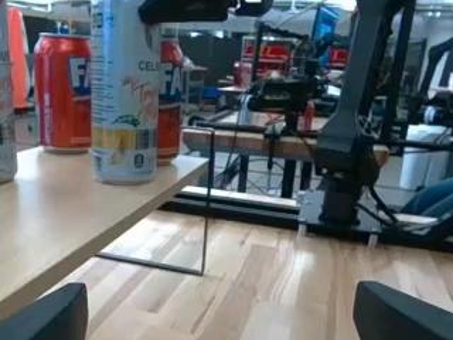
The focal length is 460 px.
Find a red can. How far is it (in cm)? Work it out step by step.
Pixel: (62, 50)
Endpoints: (61, 34), (63, 150)
Size in pixels = √((63 - 61)² + (150 - 34)²) = 116 px
Physical size ≈ 11.8 cm
Distance = focal length · physical size / size in pixels = 460 · 11.8 / 116 = 46.8 cm
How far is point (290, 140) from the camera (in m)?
1.774
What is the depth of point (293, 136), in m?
1.841
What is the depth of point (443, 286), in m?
0.580
